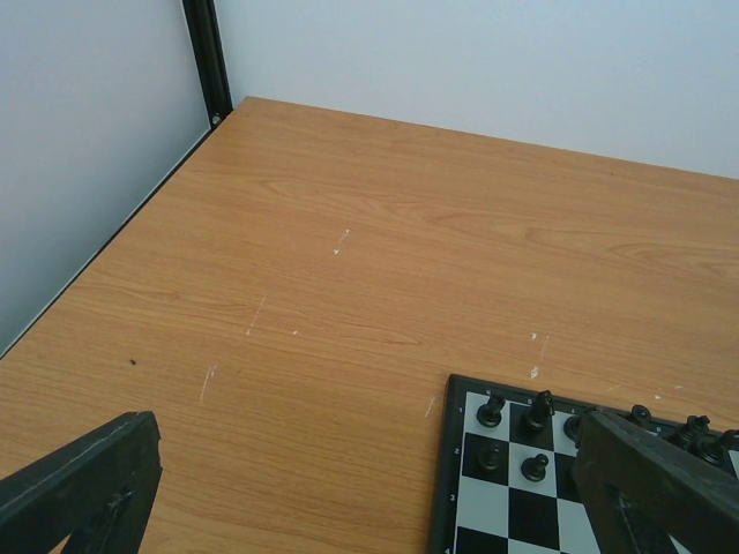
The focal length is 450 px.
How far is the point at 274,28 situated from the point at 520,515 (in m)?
0.61

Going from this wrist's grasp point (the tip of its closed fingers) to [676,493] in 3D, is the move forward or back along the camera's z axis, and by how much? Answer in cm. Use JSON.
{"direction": "back", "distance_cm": 3.0}

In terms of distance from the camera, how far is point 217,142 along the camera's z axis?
0.59 metres

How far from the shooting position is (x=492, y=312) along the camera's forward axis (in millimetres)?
416

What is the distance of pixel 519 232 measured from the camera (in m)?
0.49

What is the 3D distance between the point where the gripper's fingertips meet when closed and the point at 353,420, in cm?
25.3

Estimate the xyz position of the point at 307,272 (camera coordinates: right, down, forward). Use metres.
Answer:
(-0.055, -0.007, 0.437)

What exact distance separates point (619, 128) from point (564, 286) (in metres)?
0.28

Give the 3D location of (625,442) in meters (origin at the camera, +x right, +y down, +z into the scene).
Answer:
(0.045, 0.028, 0.077)

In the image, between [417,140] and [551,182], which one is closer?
[551,182]

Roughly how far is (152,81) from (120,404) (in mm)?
408

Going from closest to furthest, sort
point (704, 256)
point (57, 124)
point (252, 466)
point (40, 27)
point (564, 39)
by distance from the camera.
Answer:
point (252, 466) → point (40, 27) → point (57, 124) → point (704, 256) → point (564, 39)

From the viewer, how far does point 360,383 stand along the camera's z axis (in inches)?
14.13

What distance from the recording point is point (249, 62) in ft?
2.08

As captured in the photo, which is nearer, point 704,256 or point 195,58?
point 704,256

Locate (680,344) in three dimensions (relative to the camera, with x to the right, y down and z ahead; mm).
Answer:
(285, 59, 404)

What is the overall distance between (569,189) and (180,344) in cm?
47.3

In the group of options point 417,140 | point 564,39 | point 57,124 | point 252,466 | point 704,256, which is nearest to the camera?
point 252,466

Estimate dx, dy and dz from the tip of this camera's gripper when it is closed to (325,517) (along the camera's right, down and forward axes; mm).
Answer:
(-27, 121, 197)

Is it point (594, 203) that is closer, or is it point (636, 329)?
point (636, 329)

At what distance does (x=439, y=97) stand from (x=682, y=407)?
45.5 centimetres

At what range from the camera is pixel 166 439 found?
321 millimetres

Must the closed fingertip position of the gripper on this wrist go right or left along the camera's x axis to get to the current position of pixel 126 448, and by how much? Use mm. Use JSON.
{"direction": "left", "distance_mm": 45}

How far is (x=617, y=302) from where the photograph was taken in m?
0.43

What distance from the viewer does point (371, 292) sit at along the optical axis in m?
0.42

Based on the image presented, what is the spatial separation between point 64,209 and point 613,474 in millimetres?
537

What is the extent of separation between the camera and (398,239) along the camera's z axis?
475mm
